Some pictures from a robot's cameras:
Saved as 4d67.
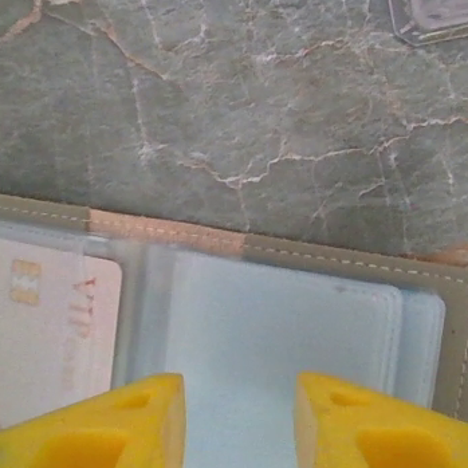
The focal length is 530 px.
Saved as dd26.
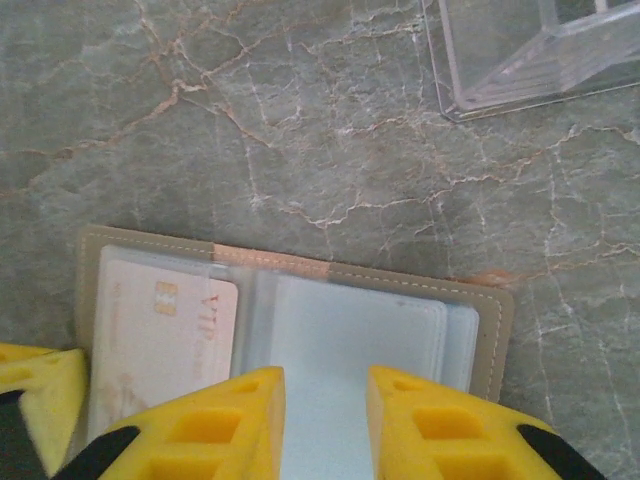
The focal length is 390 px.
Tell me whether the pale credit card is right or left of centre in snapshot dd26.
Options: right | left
left
